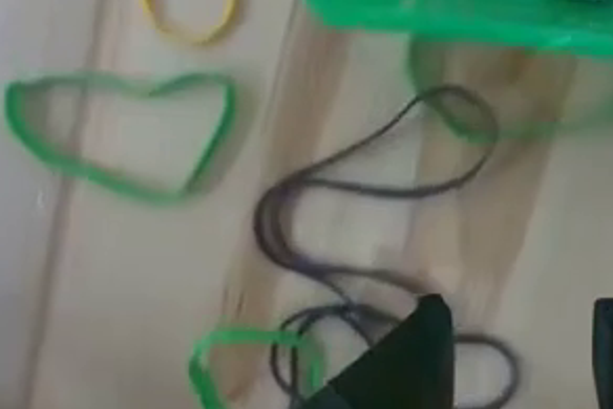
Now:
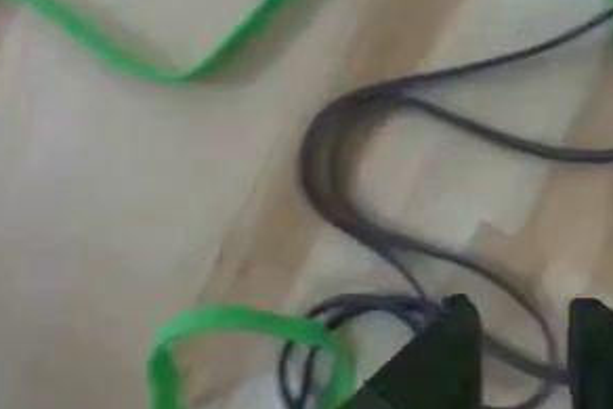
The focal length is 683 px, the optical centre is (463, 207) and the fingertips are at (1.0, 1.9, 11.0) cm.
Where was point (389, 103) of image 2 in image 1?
[301, 184]
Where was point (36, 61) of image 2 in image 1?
[92, 207]
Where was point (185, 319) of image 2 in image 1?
[208, 341]
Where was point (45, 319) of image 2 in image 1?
[127, 356]
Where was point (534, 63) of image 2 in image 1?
[381, 140]
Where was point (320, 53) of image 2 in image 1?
[251, 165]
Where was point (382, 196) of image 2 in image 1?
[311, 243]
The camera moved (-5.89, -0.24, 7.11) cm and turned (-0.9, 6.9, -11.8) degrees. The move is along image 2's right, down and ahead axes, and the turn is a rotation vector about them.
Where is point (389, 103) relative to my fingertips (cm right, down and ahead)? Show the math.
In image 1: (301, 184)
Lens distortion: small
With the camera's turn undone = (301, 184) rotated by (0.9, -6.9, 11.8) degrees = (221, 130)
Shift in x = 221 - 389 = -168 px
Pixels from centre = 221 - 463 = -242 px
Depth = (focal length * move right - pixels from centre * move ahead) / shift = (683 * (-5.89) - (-242) * 7.11) / (-168) = (-4022.87 - (-1720.62)) / (-168) = -2302.25 / (-168) = 13.7 cm
Right of the camera = (x - centre x) * depth / focal length = (389 - 463) * 13.7 / 683 = -1.5 cm
Down from the camera = (y - centre y) * depth / focal length = (103 - 207) * 13.7 / 683 = -2.1 cm
From the fingertips = (right, down, depth) - fingertips = (-1.5, -2.1, 13.7) - (1.0, 1.9, 11.0) = (-2.5, -4.0, 2.7) cm
Between the fingers? no
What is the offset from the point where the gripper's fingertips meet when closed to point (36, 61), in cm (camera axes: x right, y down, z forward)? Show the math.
In image 1: (92, 207)
Lens distortion: small
With the camera's turn undone = (92, 207) rotated by (0.9, -6.9, 11.8) degrees = (-13, 105)
Shift in x = -13 - 36 = -49 px
Pixels from centre = -13 - 463 = -476 px
Depth = (focal length * move right - pixels from centre * move ahead) / shift = (683 * (-5.89) - (-476) * 7.11) / (-49) = (-4022.87 - (-3384.36)) / (-49) = -638.51 / (-49) = 13.0 cm
Right of the camera = (x - centre x) * depth / focal length = (36 - 463) * 13.0 / 683 = -8.1 cm
Down from the camera = (y - centre y) * depth / focal length = (61 - 207) * 13.0 / 683 = -2.8 cm
From the fingertips = (right, down, depth) - fingertips = (-8.1, -2.8, 13.0) - (1.0, 1.9, 11.0) = (-9.1, -4.7, 2.0) cm
Between the fingers? no
